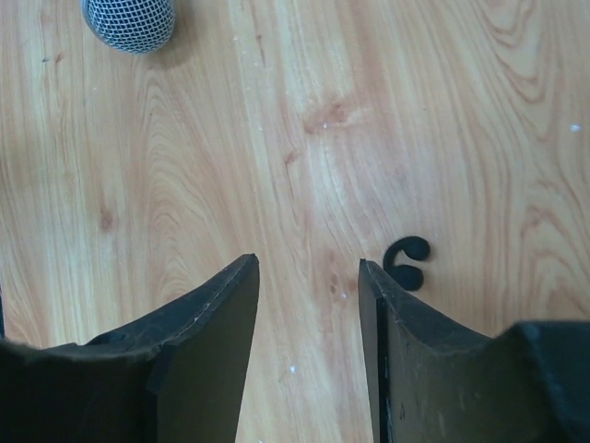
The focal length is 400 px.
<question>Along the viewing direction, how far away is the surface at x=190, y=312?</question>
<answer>9.3 cm</answer>
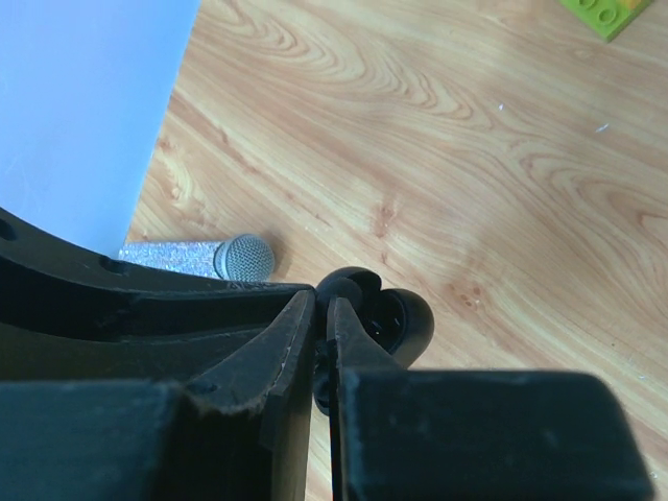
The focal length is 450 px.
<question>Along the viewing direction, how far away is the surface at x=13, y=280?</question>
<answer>11.3 cm</answer>
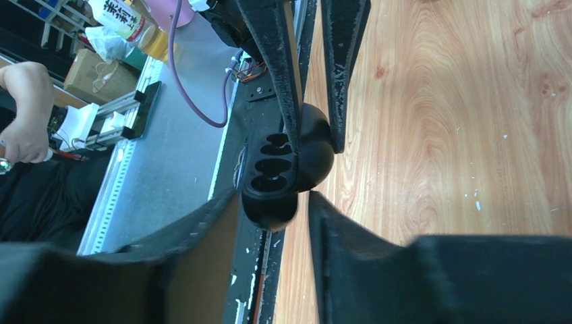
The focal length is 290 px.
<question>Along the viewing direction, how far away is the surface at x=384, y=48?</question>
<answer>38.2 cm</answer>
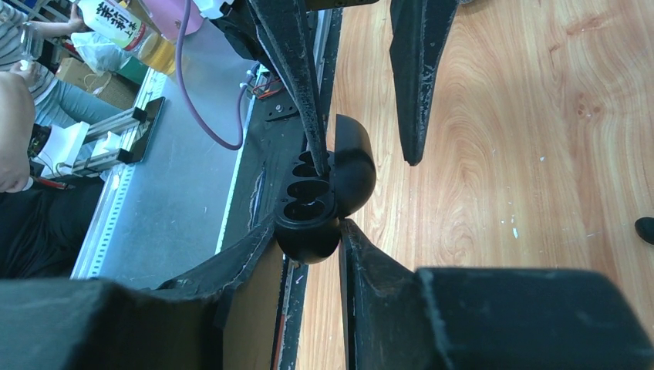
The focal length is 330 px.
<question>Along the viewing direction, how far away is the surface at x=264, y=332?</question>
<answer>9.6 cm</answer>
